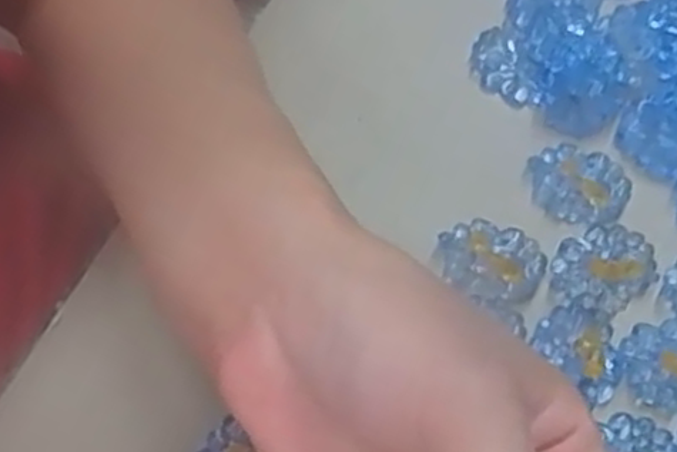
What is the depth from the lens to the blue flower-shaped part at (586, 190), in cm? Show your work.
Edge pixels: (530, 183), (631, 183)
Physical size across the view ≈ 3.8 cm
Size in pixels = 631 − 530 = 101 px
Focal length ≈ 900 px
Depth = focal length × physical size ÷ size in pixels = 900 × 3.8 ÷ 101 = 33.9 cm
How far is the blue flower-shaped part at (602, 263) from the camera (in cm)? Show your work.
Edge pixels: (550, 268), (655, 268)
Physical size across the view ≈ 3.8 cm
Size in pixels = 655 − 550 = 105 px
Depth = focal length × physical size ÷ size in pixels = 900 × 3.8 ÷ 105 = 32.6 cm
